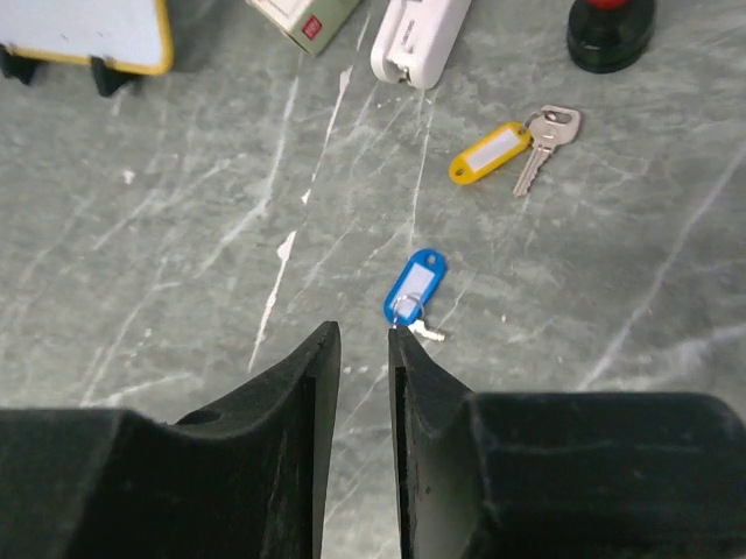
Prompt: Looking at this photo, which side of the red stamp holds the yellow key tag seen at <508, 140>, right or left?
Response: right

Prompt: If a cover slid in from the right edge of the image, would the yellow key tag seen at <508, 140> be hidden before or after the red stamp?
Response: before

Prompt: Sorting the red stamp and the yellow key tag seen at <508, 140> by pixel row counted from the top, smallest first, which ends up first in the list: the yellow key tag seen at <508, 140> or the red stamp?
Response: the red stamp

